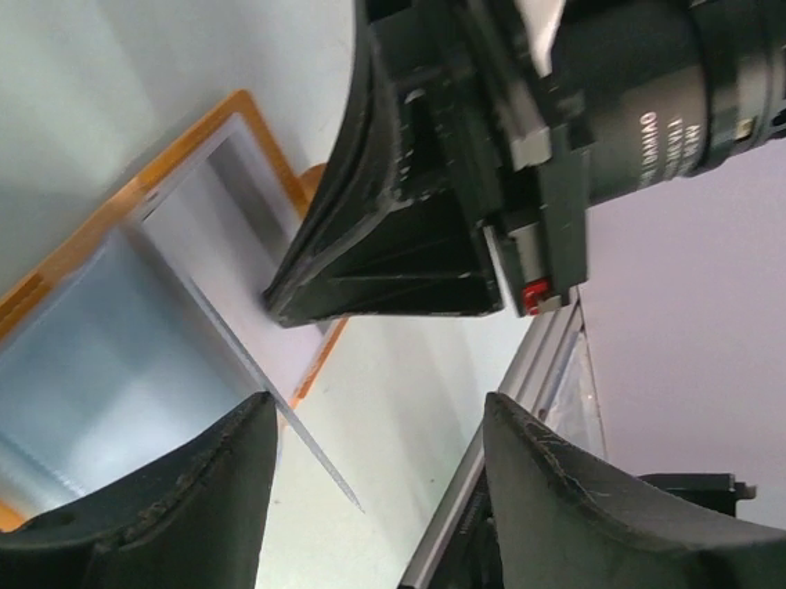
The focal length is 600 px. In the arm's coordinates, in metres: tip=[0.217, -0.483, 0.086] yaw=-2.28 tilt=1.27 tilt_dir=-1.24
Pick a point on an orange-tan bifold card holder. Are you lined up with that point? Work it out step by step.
Orange-tan bifold card holder: at (126, 342)
Spot straight below the gripper: (209, 402)
Gap right in the image ≈ -0.029 m
Gap up in the image ≈ 0.017 m
Image right, in the arm's axes = (cos(yaw), sin(yaw)) = (cos(-2.28), sin(-2.28)) = (-0.651, -0.759)
Image up, in the arm's axes = (-sin(yaw), cos(yaw)) = (0.759, -0.651)
Move = gap right × image right + gap up × image up = -0.029 × (-0.651, -0.759) + 0.017 × (0.759, -0.651) = (0.032, 0.011) m
Target = tip + move = (0.217, -0.483) + (0.032, 0.011) = (0.249, -0.472) m
Length of the move = √(0.032² + 0.011²) = 0.034 m
Lined up (within 0.02 m)? 0.034 ≥ 0.02, so no
